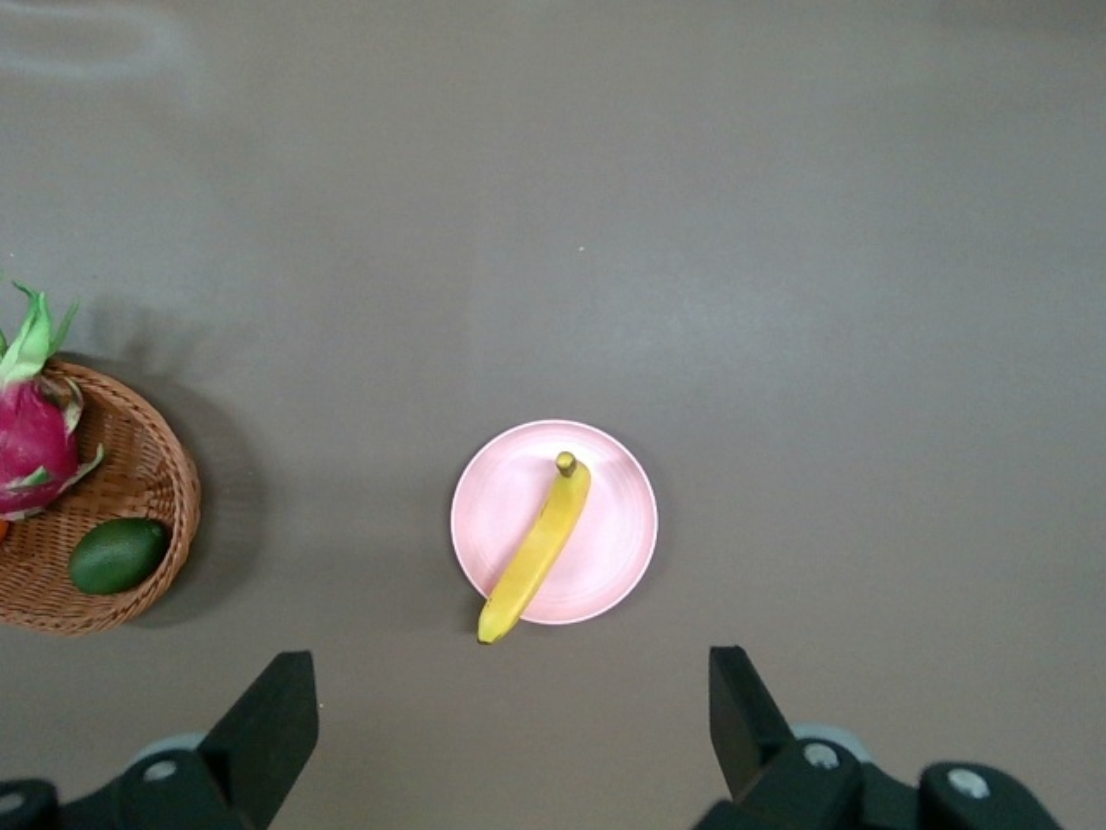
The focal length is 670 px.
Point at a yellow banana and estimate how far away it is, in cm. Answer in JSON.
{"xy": [538, 547], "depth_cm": 62.5}
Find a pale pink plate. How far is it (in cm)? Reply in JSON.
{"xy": [614, 521], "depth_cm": 65.6}
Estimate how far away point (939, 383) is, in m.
0.652
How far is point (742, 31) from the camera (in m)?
0.641
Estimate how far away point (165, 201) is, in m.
0.654
